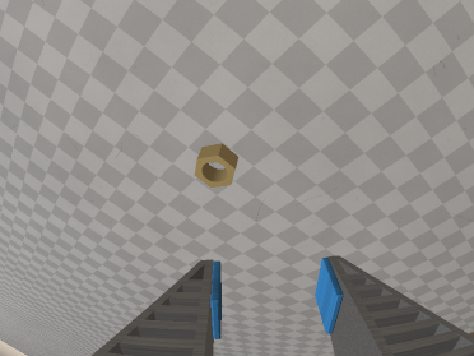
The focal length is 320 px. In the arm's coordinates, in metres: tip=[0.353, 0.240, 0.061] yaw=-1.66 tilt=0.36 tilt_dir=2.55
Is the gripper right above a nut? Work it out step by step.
Nut: pixel (213, 172)
Where the gripper would land: (281, 172)
Gap right in the picture ~ -0.030 m
Gap up in the picture ~ -0.001 m
Picture right, in the arm's axes = (cos(yaw), sin(yaw)) = (cos(-1.66), sin(-1.66)) = (-0.089, -0.996)
Picture up, in the arm's axes = (-sin(yaw), cos(yaw)) = (0.996, -0.089)
Move = gap right * picture right + gap up * picture up = -0.030 * (-0.089, -0.996) + (-0.001) * (0.996, -0.089) = (0.002, 0.030) m
Goal = tip + move = (0.353, 0.240) + (0.002, 0.030) = (0.355, 0.270) m
Distance to move = sqrt(0.002**2 + 0.030**2) = 0.030 m
Lined up (within 0.02 m)? 0.030 >= 0.02, so no
